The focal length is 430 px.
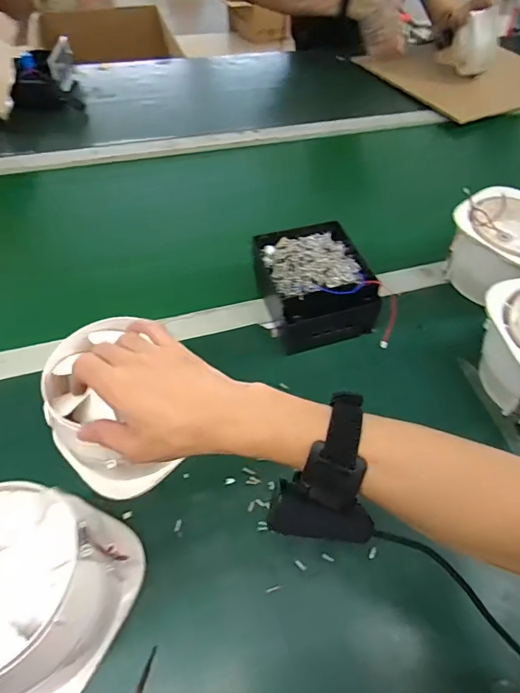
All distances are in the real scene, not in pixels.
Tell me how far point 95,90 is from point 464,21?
2.989 feet

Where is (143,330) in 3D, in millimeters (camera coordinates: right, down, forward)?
(-95, -15, 367)

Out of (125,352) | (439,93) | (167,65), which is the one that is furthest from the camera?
(439,93)

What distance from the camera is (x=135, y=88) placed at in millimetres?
965

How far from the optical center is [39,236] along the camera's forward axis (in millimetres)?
1011

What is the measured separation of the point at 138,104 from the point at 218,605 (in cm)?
97.2

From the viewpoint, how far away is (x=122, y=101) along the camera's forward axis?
0.934 meters

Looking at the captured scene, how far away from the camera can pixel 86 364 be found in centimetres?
32.7

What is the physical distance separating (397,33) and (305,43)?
0.356 metres

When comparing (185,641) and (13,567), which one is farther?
(185,641)

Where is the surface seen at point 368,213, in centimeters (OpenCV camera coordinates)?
(47.7, -58.3, 180.9)

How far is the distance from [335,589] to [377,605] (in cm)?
3.6

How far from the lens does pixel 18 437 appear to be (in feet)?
1.743

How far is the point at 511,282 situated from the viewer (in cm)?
43.9

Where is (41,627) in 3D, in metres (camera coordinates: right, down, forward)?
(-0.130, 0.167, 0.289)

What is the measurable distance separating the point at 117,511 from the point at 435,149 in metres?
1.520

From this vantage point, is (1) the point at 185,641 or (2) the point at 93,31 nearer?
(1) the point at 185,641

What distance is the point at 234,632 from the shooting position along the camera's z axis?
379mm

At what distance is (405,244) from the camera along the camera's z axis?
1804 mm

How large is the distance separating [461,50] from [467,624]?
1.205 meters

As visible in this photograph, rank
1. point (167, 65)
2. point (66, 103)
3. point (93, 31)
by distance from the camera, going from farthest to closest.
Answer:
point (93, 31)
point (167, 65)
point (66, 103)

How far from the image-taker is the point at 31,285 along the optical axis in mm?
1045

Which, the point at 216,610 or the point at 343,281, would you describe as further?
the point at 343,281
